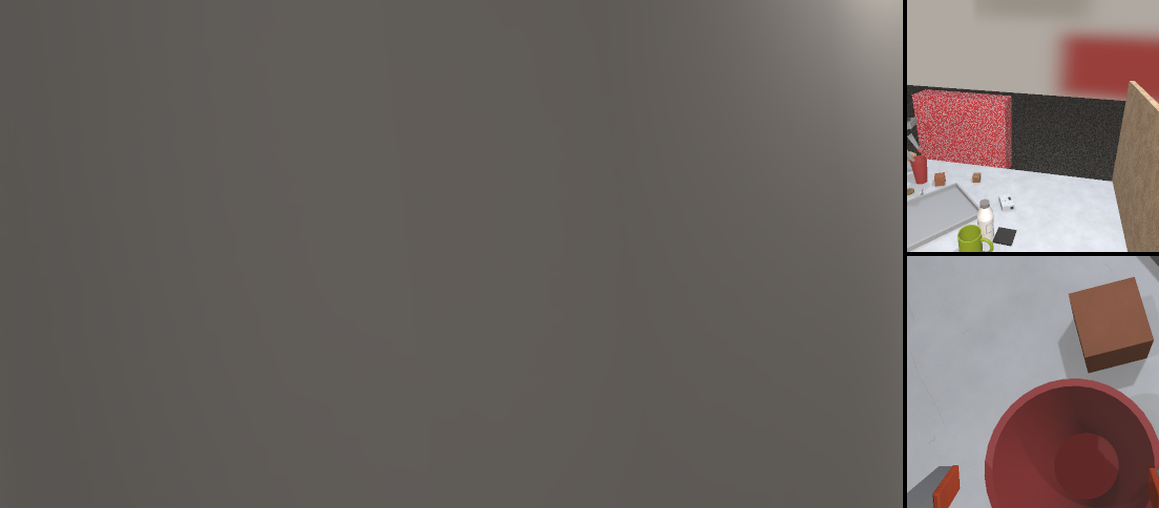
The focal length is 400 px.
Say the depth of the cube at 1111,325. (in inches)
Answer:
9.0 in.
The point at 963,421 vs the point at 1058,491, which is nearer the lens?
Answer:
The point at 1058,491.
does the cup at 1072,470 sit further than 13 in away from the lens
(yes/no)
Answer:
No.
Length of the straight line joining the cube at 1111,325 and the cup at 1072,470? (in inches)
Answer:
3.7 in.
